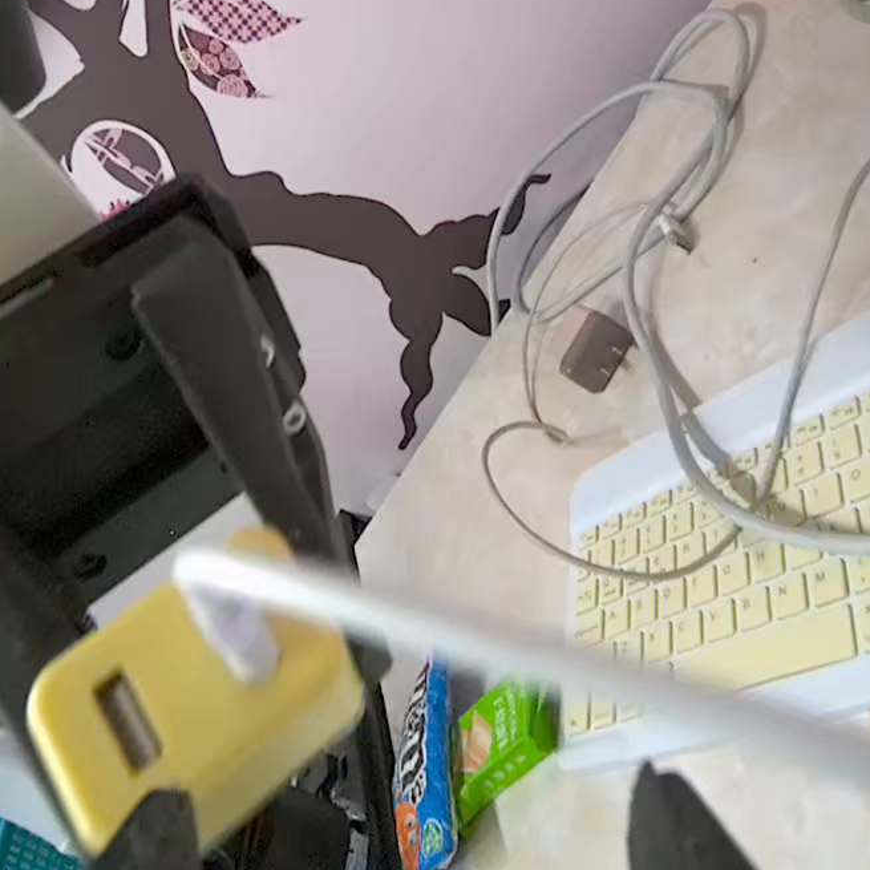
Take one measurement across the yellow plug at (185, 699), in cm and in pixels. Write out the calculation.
Real size ≈ 3.1 cm
Endpoints: (127, 611), (257, 810)
Apparent size = √((257 − 127)² + (810 − 611)²) = 238 px
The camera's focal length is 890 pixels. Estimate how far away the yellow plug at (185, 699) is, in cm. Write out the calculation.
Distance from the camera = focal length × real size / apparent size = 890 × 3.1 / 238 = 11.6 cm
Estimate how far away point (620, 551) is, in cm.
44.6
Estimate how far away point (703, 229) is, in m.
0.532
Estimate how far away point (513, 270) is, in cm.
75.7
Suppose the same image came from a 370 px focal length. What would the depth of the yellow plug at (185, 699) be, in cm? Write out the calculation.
Distance from the camera = focal length × real size / apparent size = 370 × 3.1 / 238 = 4.8 cm
